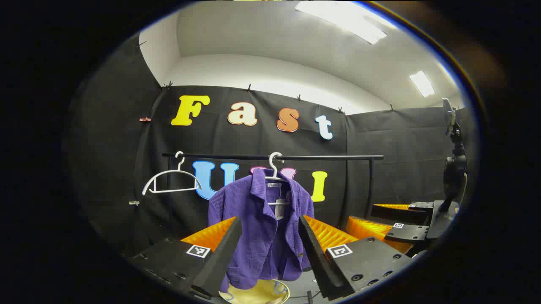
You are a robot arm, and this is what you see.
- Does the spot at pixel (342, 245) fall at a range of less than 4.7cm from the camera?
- Nope.
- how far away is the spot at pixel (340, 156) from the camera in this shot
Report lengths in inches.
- 15.7in.
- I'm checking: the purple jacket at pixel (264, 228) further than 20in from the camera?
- Nope.
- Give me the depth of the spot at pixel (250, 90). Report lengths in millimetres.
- 1081mm.
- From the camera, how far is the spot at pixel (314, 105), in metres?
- 1.187m.
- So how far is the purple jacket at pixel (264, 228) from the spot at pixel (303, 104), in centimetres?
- 118.6cm.
